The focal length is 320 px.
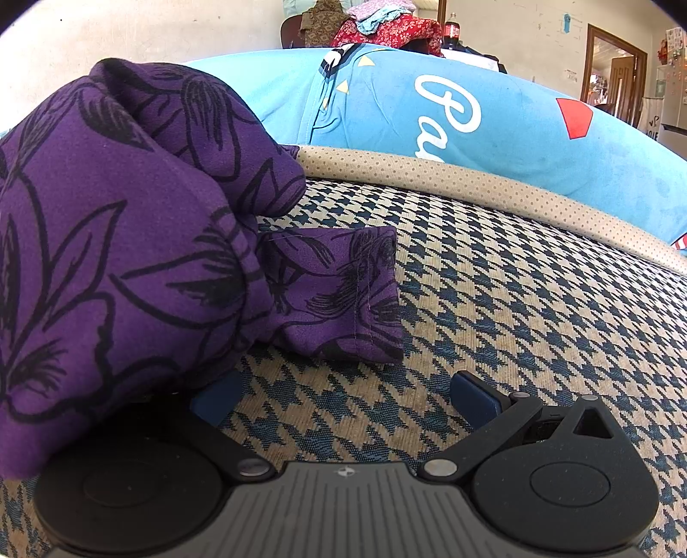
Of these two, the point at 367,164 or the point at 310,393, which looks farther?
the point at 367,164

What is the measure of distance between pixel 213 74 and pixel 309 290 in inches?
16.05

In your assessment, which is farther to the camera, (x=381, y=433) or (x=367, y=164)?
(x=367, y=164)

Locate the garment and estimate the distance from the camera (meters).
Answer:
(120, 257), 0.061 meters

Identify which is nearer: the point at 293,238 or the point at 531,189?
the point at 293,238

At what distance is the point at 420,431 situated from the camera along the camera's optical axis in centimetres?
12.7

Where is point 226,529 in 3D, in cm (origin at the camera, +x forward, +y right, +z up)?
(4.0, -1.9, -3.8)

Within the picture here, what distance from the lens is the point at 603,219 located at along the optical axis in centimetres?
30.0

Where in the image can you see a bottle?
(451,30)

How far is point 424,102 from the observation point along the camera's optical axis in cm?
32.6

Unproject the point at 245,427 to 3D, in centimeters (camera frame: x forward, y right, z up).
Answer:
(12.5, -4.2, -5.6)

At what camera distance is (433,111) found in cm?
32.8

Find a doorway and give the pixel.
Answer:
(614,72)

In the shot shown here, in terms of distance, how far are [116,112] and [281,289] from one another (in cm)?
13.5

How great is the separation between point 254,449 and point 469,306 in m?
0.15

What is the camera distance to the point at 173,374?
0.07 metres

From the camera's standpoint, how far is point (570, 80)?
2.47 meters

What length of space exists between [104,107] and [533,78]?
172.58 inches

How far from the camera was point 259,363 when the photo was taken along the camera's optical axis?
15.3 centimetres

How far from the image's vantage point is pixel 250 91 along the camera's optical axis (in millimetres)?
357
